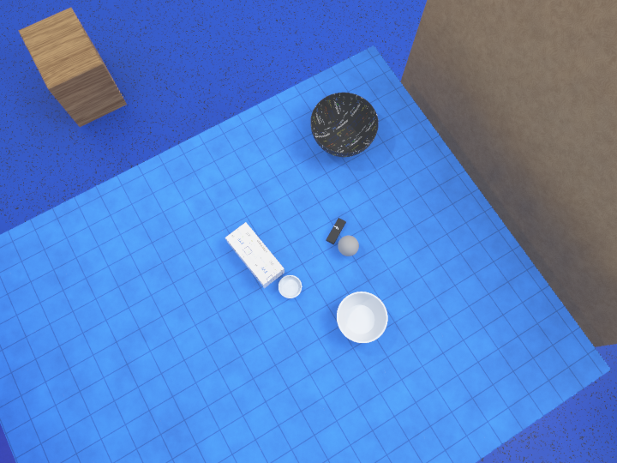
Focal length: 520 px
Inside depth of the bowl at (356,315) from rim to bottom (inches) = 1.5
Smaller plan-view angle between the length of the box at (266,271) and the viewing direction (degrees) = 42
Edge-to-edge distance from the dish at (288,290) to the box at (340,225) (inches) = 4.4
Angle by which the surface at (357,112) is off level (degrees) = 58
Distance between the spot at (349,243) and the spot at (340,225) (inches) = 2.6
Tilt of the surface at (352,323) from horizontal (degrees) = 1
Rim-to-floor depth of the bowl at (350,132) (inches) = 3.0
